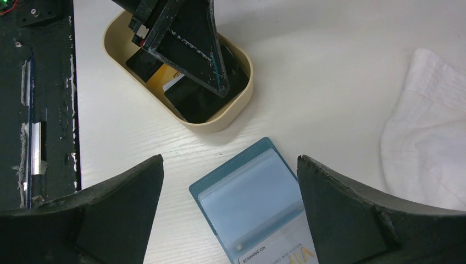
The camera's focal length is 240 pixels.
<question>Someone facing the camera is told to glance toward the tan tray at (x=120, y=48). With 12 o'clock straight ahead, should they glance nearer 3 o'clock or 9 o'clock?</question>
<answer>3 o'clock.</answer>
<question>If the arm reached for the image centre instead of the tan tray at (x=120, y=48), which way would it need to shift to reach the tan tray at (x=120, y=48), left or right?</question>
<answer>Left.</answer>
